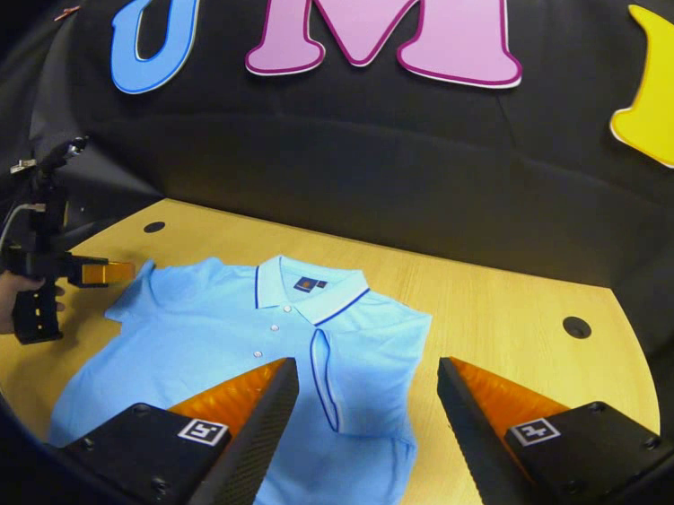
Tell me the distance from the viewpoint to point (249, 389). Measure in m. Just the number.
0.111
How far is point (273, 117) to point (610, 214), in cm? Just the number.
56.0
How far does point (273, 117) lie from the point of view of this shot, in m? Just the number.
0.383
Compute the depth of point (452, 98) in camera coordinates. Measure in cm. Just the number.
28.0
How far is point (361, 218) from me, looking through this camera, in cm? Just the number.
50.0
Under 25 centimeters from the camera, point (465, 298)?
No.
